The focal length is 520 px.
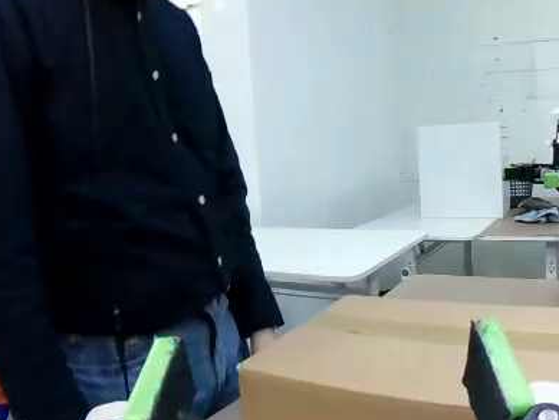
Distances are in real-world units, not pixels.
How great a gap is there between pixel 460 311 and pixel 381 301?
10.3 cm

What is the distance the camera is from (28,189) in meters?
0.47

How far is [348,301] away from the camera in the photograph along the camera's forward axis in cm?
65.4

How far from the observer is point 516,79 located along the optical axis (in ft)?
10.24

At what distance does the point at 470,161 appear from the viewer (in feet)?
7.32

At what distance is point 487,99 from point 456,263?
111.4 centimetres

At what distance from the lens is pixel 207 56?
2112 millimetres

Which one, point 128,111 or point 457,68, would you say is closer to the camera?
point 128,111

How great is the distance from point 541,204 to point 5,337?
2.34 meters

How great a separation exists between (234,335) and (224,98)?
59.35 inches

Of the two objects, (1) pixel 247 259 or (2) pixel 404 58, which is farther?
(2) pixel 404 58

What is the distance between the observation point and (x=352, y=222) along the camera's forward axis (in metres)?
2.81

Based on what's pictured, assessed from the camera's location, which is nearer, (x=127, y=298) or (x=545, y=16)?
(x=127, y=298)

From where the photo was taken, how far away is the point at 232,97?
2.08 m

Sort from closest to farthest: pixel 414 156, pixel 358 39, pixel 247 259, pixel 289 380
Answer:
pixel 289 380, pixel 247 259, pixel 358 39, pixel 414 156

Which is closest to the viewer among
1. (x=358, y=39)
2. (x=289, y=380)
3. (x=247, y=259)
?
(x=289, y=380)

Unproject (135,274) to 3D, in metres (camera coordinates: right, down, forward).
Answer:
(-0.157, 0.071, 0.555)

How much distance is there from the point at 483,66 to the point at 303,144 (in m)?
1.66

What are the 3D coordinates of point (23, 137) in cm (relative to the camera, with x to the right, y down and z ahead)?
(-25.1, -6.8, 46.5)

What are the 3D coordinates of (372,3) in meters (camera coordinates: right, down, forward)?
(0.598, -1.313, 3.116)

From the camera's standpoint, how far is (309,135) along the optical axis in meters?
2.41

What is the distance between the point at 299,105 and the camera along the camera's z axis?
92.00 inches

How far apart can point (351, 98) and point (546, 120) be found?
1.37 meters
